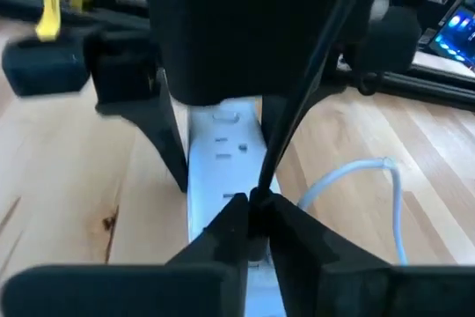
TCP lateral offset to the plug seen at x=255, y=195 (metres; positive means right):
-0.002
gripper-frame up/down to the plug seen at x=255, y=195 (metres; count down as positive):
-0.005
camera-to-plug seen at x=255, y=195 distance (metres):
0.105
